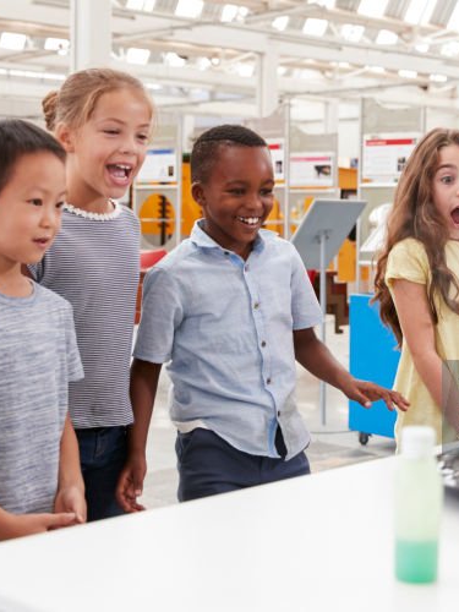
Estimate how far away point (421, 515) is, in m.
1.036
